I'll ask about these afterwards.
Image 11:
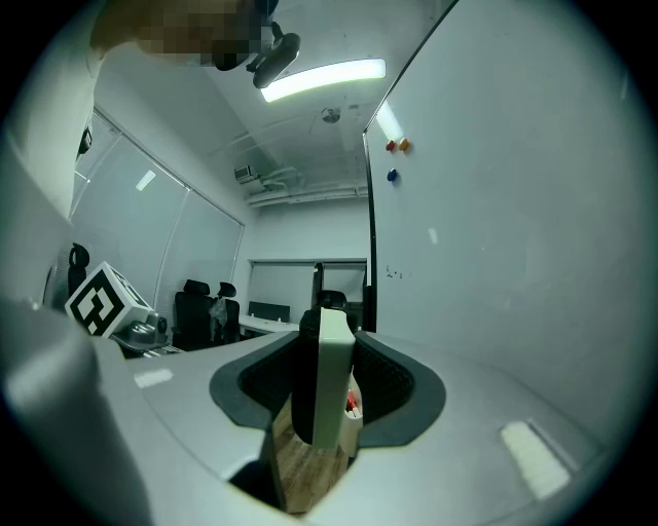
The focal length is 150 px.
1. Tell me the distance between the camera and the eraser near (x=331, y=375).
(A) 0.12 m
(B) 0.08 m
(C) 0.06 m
B
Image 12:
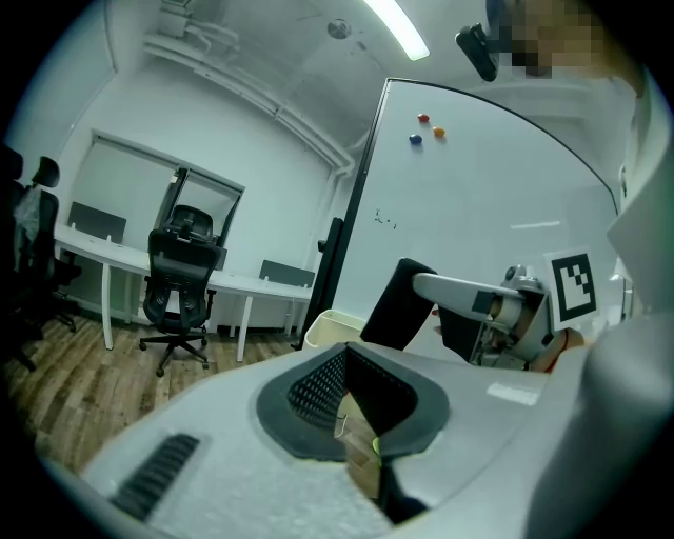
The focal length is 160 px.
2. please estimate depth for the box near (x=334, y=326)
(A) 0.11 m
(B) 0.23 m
B
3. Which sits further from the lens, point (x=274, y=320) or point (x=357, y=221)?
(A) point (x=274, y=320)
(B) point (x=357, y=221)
A
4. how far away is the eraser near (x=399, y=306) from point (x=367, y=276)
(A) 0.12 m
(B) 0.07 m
A
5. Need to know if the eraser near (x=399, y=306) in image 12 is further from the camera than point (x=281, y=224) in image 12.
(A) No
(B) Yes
A
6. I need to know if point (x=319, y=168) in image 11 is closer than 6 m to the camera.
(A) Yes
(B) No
A
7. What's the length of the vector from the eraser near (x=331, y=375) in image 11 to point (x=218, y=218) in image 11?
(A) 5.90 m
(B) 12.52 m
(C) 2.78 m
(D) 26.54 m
C
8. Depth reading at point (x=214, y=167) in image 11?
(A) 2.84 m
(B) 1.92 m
B
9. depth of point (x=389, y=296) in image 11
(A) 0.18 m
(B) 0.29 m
B
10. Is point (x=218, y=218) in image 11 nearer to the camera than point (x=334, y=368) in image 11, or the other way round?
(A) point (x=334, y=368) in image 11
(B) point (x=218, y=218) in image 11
A
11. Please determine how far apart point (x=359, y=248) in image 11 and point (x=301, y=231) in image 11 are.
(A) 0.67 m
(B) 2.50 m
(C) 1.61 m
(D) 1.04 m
D
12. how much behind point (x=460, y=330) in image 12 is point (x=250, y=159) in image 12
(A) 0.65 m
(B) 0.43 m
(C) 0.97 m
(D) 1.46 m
D
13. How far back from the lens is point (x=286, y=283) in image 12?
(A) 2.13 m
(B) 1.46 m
A
